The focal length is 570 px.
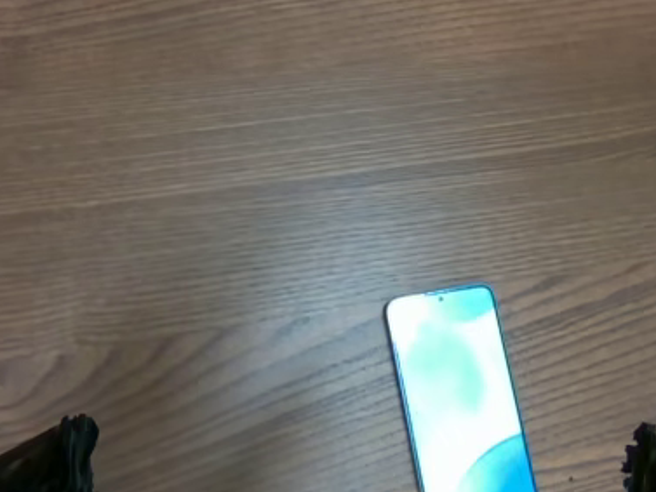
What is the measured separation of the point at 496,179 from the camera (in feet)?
1.321

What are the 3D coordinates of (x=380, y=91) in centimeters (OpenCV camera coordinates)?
(3.8, -11.1, 40.6)

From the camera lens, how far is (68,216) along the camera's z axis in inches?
14.26

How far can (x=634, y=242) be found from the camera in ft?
1.330

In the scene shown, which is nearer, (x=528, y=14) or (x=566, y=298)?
(x=566, y=298)

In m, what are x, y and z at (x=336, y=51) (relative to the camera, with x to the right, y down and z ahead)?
(0.007, -0.140, 0.409)

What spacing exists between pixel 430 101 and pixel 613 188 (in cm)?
15.3

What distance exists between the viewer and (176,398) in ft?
1.137

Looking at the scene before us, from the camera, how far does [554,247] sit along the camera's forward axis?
0.397 metres

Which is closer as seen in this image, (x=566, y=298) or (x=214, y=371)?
(x=214, y=371)

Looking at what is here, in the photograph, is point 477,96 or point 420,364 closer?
point 420,364

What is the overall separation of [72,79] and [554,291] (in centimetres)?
35.5

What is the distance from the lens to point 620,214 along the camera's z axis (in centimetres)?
40.9

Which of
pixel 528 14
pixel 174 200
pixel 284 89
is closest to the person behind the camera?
pixel 174 200

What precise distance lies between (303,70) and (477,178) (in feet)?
0.476

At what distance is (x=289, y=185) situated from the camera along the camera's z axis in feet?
1.258

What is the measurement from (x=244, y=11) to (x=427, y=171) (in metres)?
0.172

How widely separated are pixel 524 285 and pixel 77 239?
295 millimetres

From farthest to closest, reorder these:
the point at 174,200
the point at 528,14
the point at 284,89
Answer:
the point at 528,14 → the point at 284,89 → the point at 174,200

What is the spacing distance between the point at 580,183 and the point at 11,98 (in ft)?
1.292

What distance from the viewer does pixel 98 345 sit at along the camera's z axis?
348 mm

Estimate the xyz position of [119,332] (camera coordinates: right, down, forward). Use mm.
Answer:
(-126, 53, 351)

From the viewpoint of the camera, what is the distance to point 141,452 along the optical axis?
1.109 feet
